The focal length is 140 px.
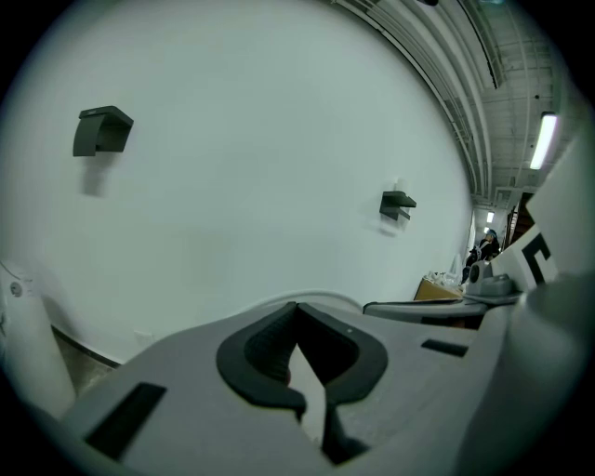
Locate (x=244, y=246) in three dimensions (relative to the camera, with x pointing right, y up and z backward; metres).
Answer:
(-0.150, -0.037, -0.399)

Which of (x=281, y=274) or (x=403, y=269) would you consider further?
(x=403, y=269)

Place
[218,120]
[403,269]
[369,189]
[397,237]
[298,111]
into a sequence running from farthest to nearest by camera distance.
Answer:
[403,269], [397,237], [369,189], [298,111], [218,120]

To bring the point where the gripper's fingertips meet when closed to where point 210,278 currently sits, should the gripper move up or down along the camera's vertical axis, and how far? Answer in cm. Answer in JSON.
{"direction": "down", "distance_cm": 8.0}

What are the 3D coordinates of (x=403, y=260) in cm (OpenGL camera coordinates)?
(68.0, -16.7, -74.9)

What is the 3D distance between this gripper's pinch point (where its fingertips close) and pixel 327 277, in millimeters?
456

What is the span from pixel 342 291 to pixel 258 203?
50.4cm

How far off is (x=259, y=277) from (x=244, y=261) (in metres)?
0.074

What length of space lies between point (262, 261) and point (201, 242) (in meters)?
0.190

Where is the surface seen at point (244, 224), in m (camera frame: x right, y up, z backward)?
(-0.146, 0.028, -0.388)

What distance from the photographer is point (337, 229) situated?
1.667 ft

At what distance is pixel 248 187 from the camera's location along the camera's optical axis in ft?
1.225

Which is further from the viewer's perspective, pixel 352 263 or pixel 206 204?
pixel 352 263

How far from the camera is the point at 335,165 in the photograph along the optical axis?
1.504 ft

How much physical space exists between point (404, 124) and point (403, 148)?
185 millimetres

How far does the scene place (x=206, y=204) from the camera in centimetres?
34.0

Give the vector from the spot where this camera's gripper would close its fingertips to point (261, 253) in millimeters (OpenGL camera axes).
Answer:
(-113, -5, -311)

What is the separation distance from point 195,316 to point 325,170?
2.178 ft

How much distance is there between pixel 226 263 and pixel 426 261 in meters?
1.417

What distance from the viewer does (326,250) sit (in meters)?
0.508

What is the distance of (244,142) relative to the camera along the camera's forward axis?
343 millimetres

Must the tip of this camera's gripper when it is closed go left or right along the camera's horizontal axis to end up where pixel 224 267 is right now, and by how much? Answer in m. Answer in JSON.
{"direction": "left", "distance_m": 0.221}

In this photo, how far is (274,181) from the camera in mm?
396

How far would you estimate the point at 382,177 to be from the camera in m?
0.555

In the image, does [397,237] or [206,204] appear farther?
[397,237]

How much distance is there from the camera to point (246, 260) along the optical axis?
1.338ft

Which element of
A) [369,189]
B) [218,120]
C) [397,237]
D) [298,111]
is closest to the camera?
[218,120]
